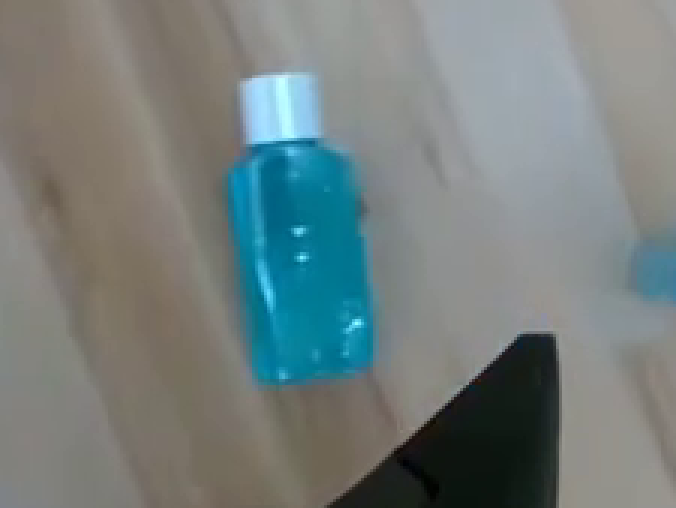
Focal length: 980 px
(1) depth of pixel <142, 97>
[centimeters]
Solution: roughly 31.4 centimeters
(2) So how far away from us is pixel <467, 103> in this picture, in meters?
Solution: roughly 0.310 meters
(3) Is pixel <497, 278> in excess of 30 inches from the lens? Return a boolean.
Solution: false
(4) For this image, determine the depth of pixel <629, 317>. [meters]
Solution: roughly 0.312 meters
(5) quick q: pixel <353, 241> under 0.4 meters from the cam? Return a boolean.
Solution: true
